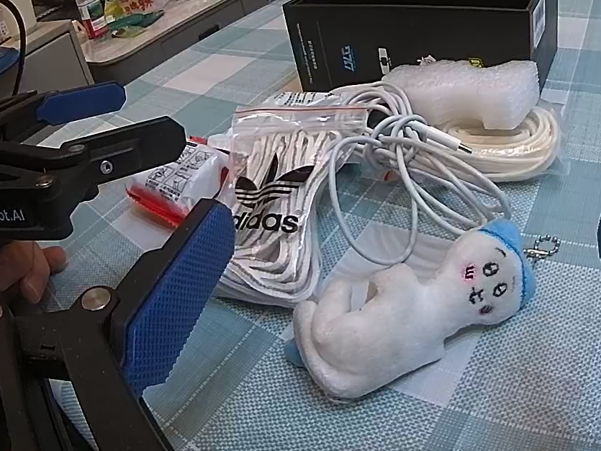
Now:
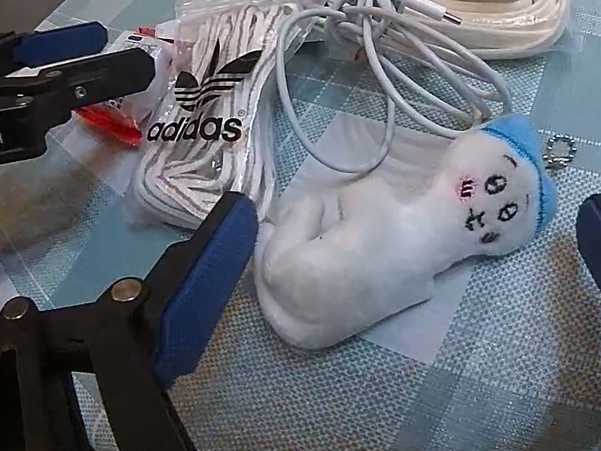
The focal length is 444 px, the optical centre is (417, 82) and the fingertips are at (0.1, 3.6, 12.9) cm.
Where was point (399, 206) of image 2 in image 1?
[420, 286]
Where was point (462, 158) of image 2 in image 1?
[465, 251]
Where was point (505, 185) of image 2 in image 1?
[498, 270]
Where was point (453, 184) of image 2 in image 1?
[458, 269]
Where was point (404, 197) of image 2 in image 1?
[423, 280]
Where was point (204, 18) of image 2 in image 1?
[257, 135]
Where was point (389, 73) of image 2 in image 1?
[416, 189]
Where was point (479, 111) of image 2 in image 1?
[485, 219]
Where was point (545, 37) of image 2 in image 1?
[539, 164]
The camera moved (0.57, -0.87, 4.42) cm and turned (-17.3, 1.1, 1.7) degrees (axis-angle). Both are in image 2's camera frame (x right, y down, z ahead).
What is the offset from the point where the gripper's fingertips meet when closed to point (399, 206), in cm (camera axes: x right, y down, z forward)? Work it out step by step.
Same point in image 1: (420, 286)
Lens distortion: too large to triangulate
Depth by eye: about 11.1 cm
Right of the camera = (x - centre x) * depth / focal length = (399 - 417) * 11.1 / 444 = -0.4 cm
Down from the camera = (y - centre y) * depth / focal length = (206 - 82) * 11.1 / 444 = 3.1 cm
From the fingertips = (right, down, depth) - fingertips = (-0.4, 3.1, 11.1) - (0.1, 3.6, 12.9) = (-0.5, -0.5, -1.8) cm
If I closed now, would that point be between the fingertips? yes
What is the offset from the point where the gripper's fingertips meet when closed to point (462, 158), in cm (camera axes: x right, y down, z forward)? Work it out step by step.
Same point in image 1: (465, 251)
Lens distortion: too large to triangulate
Depth by eye: about 11.8 cm
Right of the camera = (x - centre x) * depth / focal length = (462 - 417) * 11.8 / 444 = 1.2 cm
Down from the camera = (y - centre y) * depth / focal length = (158 - 82) * 11.8 / 444 = 2.0 cm
From the fingertips = (right, down, depth) - fingertips = (1.2, 2.0, 11.8) - (0.1, 3.6, 12.9) = (1.1, -1.6, -1.1) cm
If I closed now, would that point be between the fingertips? no
